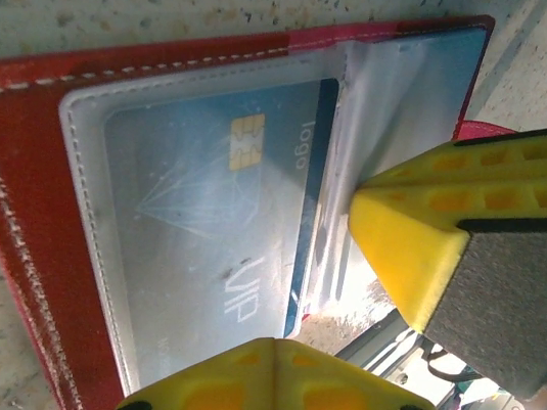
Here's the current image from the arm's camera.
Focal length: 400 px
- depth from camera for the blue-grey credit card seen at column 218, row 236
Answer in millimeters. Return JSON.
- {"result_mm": 88}
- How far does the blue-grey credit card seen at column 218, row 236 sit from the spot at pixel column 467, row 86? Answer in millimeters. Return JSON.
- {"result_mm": 110}
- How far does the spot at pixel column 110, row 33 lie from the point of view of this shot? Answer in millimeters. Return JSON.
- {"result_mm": 62}
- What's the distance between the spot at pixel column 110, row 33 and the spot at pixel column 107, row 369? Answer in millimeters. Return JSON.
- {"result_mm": 68}
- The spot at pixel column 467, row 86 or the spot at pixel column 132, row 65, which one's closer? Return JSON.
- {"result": "spot at pixel column 132, row 65"}
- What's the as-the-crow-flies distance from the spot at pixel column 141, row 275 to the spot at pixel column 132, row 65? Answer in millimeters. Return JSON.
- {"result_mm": 40}
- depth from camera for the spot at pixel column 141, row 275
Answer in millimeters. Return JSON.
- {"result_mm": 79}
